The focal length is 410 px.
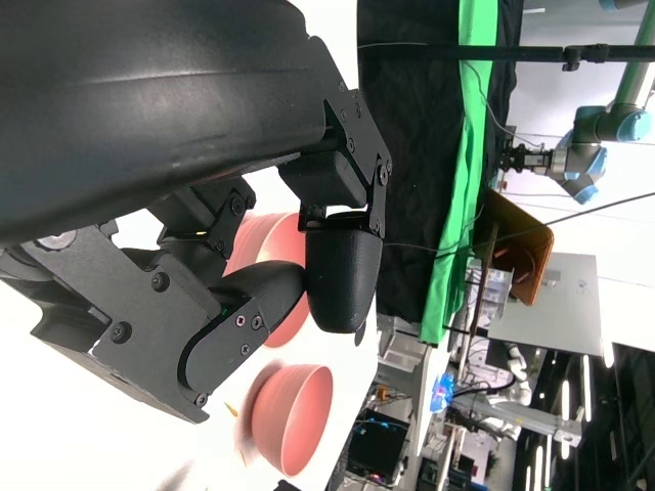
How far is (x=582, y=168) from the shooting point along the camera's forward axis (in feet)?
3.996

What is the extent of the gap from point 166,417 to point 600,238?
237.8 cm

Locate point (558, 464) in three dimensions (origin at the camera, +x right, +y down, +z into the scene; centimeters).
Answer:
(241.3, 235.5, 430.3)

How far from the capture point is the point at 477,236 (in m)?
1.258

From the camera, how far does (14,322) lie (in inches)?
8.08

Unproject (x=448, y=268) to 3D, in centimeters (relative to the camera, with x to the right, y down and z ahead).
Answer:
(30.3, 6.0, 106.4)

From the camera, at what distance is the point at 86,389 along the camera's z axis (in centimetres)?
25.0

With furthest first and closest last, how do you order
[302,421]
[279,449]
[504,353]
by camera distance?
[504,353] → [302,421] → [279,449]

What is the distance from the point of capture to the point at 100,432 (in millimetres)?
266

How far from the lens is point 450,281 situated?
3.661ft

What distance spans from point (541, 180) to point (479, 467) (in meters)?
3.639

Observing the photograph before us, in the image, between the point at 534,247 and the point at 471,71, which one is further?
the point at 534,247

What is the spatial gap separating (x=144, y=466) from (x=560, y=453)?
520.5cm

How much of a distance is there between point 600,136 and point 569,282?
0.688m

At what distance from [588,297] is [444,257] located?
0.882 metres

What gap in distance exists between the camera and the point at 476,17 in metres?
0.770

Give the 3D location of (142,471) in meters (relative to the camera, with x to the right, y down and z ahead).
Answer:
(-0.145, 0.173, 0.307)

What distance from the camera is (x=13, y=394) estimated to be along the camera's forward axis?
0.692 feet

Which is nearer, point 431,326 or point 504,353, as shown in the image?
point 431,326

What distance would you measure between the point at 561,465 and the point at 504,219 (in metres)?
4.355

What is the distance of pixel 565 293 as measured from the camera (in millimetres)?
1583

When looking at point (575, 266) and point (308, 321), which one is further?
point (575, 266)

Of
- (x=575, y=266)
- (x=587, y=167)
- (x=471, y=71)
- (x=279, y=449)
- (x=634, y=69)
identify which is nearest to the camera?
(x=279, y=449)
